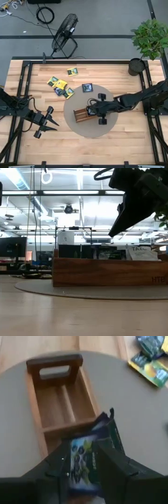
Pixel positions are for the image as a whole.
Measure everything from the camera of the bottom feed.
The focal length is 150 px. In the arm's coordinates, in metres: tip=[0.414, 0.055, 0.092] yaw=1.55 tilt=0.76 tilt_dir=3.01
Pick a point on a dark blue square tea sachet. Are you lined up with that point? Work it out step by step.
Dark blue square tea sachet: at (82, 458)
Where the gripper would land, going straight down: (76, 456)
Error right in the picture ≈ 0.005 m
Error up in the picture ≈ -0.002 m
Picture right, in the arm's axes = (cos(yaw), sin(yaw)) = (cos(1.55), sin(1.55)) = (0.021, 1.000)
Picture up, in the arm's axes = (-sin(yaw), cos(yaw)) = (-1.000, 0.021)
Move = error right × picture right + error up × picture up = 0.005 × (0.021, 1.000) + (-0.002) × (-1.000, 0.021) = (0.002, 0.005) m
Target = tip + move = (0.414, 0.055) + (0.002, 0.005) = (0.416, 0.060) m
Distance to move = √(0.002² + 0.005²) = 0.005 m
Lined up (within 0.02 m)? 0.005 < 0.02, so yes
